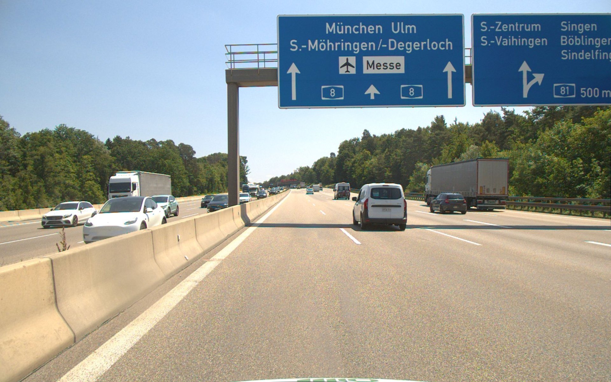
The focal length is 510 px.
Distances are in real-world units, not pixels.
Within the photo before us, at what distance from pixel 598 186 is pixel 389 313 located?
4131 cm

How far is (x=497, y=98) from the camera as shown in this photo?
975 inches

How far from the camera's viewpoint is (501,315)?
6399mm

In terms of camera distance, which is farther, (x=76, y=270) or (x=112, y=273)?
(x=112, y=273)

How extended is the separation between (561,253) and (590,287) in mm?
4866

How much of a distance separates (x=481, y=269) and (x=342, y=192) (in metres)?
68.1

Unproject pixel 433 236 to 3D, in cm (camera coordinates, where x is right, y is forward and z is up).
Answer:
(414, 1722, -155)

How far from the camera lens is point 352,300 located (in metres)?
7.14

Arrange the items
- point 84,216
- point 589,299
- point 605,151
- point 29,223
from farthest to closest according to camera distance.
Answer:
point 605,151, point 29,223, point 84,216, point 589,299

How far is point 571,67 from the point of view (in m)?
24.9

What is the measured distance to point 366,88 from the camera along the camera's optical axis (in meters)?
24.6

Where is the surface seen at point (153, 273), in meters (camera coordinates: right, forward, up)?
(-2.42, 7.93, -1.26)

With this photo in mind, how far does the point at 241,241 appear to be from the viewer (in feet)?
49.0

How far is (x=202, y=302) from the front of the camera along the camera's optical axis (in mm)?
6984

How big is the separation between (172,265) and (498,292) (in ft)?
17.9

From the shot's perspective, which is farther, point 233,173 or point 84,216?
point 84,216

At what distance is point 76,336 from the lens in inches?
195

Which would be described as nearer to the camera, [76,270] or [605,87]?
[76,270]

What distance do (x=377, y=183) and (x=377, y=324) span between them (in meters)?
13.4

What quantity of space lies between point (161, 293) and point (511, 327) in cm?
473

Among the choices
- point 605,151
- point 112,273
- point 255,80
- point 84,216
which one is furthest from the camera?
point 605,151

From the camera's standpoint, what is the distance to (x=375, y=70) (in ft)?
80.8

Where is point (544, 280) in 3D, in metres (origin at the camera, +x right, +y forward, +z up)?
(4.03, 8.86, -1.52)
